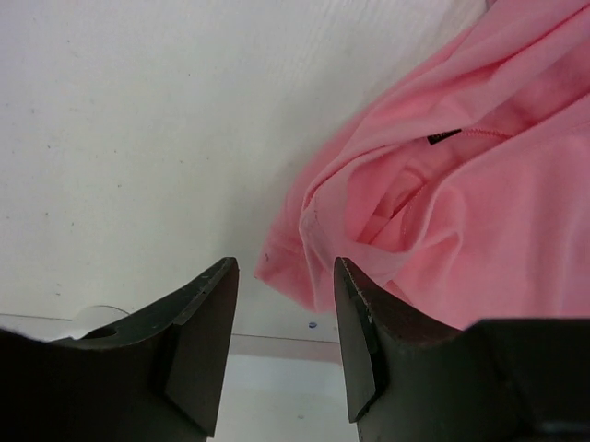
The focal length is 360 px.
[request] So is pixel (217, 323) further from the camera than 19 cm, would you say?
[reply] No
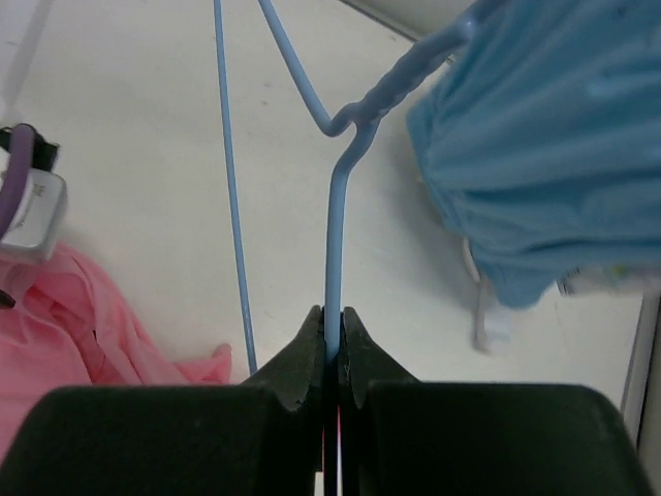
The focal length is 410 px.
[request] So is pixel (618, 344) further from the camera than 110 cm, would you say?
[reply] No
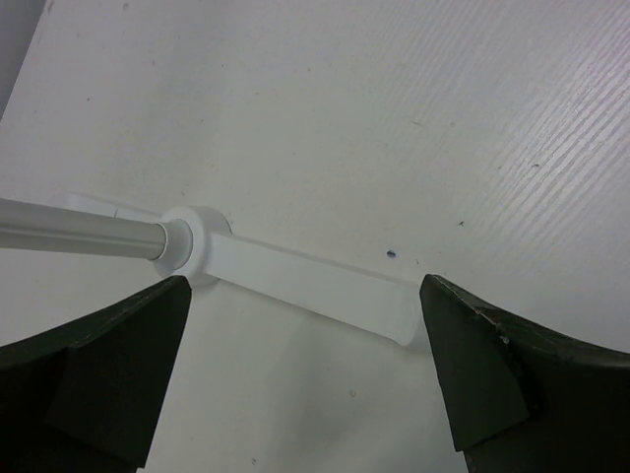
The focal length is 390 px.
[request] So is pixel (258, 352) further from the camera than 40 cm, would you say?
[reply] No
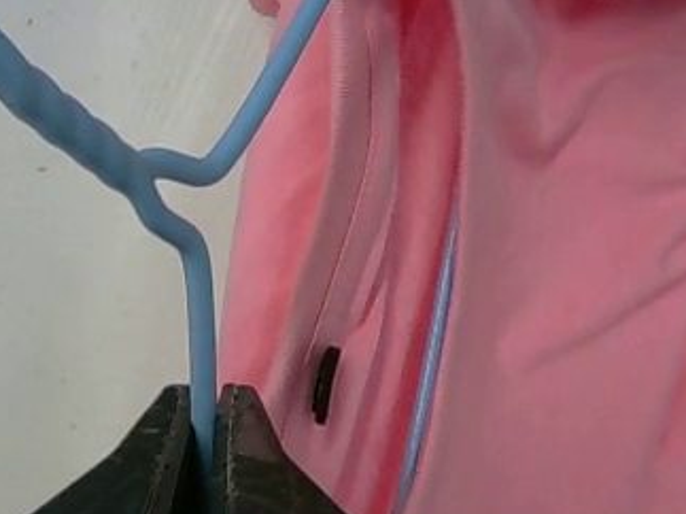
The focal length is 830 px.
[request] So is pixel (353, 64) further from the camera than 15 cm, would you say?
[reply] Yes
